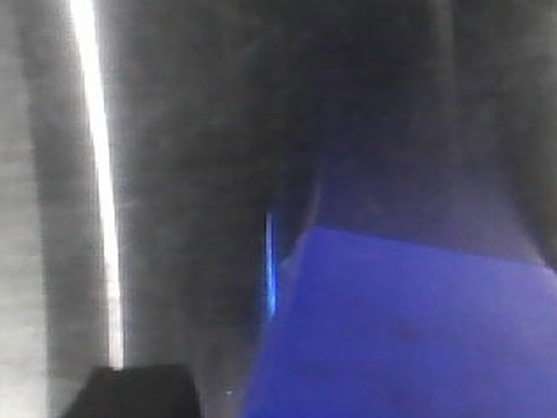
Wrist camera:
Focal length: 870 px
Is it pixel (251, 334) or pixel (475, 328) that's closer to the camera? Answer in JSON.
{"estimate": "pixel (475, 328)"}
hey which is further back, pixel (221, 182) or pixel (362, 348)
Answer in JSON.
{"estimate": "pixel (221, 182)"}
Camera-wise, pixel (445, 397) or pixel (203, 177), which is closer? Answer in JSON.
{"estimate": "pixel (445, 397)"}
Report the depth value at pixel (233, 344). Answer in inches. Answer in JSON.
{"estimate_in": 5.7}
